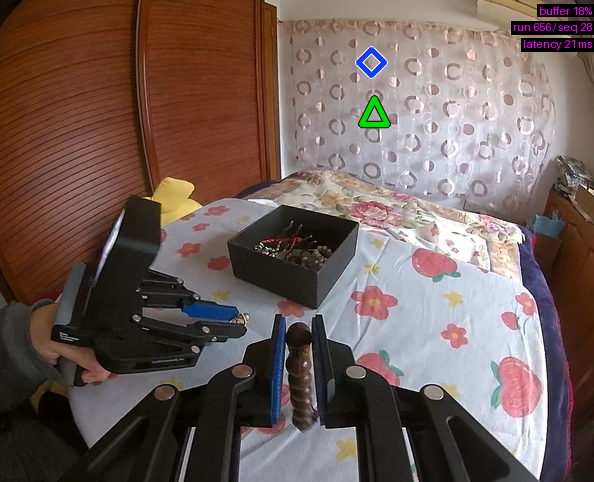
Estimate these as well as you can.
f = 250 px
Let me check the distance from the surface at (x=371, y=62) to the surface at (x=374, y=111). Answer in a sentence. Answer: In the real scene, the surface at (x=371, y=62) and the surface at (x=374, y=111) are separated by 0.43 metres, point to point.
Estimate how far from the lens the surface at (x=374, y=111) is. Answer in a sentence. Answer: The surface at (x=374, y=111) lies at roughly 1.79 metres from the camera.
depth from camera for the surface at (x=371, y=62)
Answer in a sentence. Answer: The range from the camera to the surface at (x=371, y=62) is 1.59 metres.
